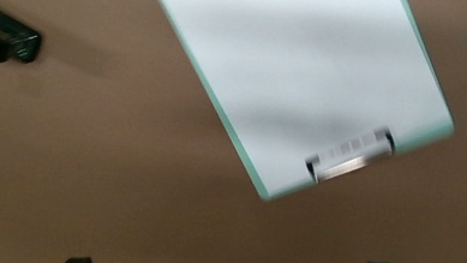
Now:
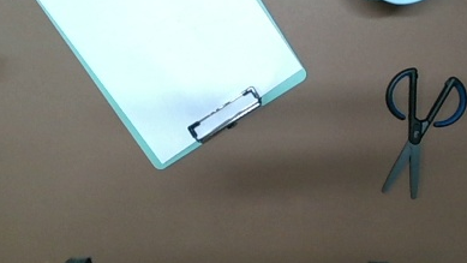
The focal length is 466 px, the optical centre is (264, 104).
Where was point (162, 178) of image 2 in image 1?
[266, 209]
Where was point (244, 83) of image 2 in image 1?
[380, 121]
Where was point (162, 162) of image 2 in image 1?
[269, 194]
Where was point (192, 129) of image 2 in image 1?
[310, 164]
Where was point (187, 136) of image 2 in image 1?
[303, 170]
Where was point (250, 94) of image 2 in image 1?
[384, 138]
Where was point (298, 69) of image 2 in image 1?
[445, 122]
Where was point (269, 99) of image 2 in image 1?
[405, 150]
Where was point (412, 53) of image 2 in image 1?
out of view
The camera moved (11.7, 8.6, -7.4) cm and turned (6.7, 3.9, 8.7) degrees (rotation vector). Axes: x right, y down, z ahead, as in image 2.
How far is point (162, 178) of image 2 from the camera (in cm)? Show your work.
Match in image 1: (266, 209)
Lens distortion: small
Corrected for the turn = (266, 209) rotated by (-6.7, -3.9, -8.7) degrees = (255, 269)
Parallax in x = 255 - 162 = 93 px
Pixels from centre = 255 - 264 = -9 px
Depth = (focal length * move right - pixels from centre * move ahead) / parallax = (466 * 11.7 - (-9) * (-7.4)) / 93 = (5452.2 - 66.6) / 93 = 5385.6 / 93 = 57.9 cm
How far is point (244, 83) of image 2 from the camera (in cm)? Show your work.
Match in image 1: (380, 121)
Lens distortion: small
Corrected for the turn = (380, 121) rotated by (-6.7, -3.9, -8.7) degrees = (353, 160)
Parallax in x = 353 - 244 = 109 px
Pixels from centre = 353 - 264 = 89 px
Depth = (focal length * move right - pixels from centre * move ahead) / parallax = (466 * 11.7 - 89 * (-7.4)) / 109 = (5452.2 - (-658.6)) / 109 = 6110.8 / 109 = 56.1 cm
